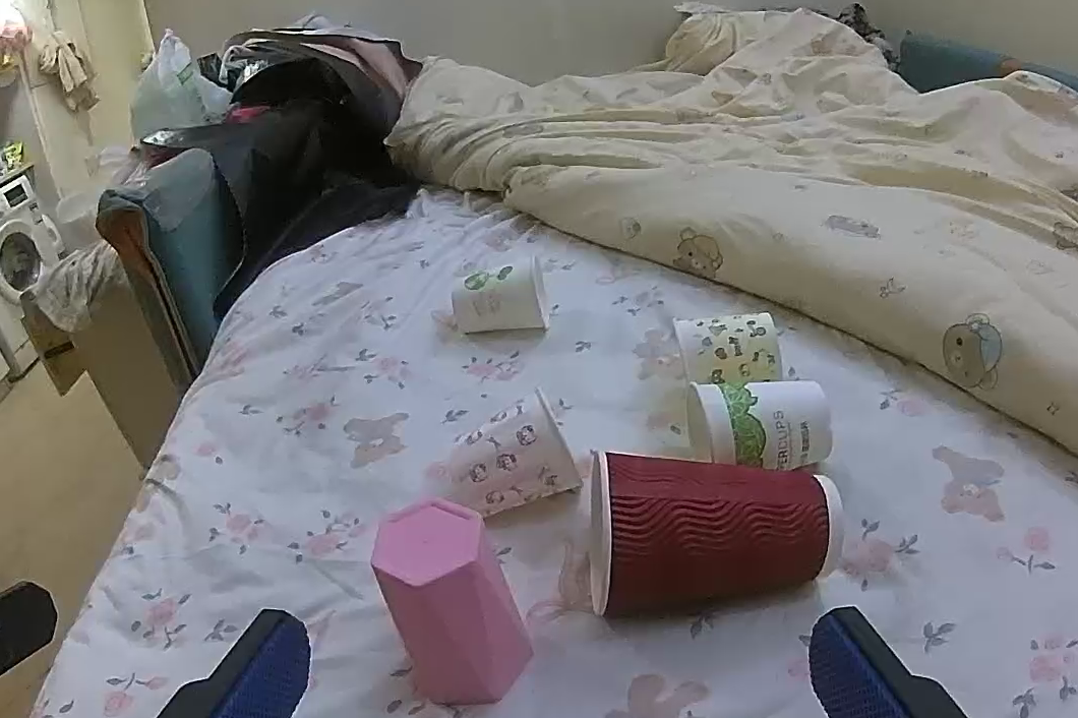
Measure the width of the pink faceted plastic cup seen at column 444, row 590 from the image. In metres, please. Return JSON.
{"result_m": 0.053}
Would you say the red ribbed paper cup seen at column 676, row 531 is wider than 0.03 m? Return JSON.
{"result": true}
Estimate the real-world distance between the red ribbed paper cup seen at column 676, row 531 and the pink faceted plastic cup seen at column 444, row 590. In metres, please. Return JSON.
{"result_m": 0.111}
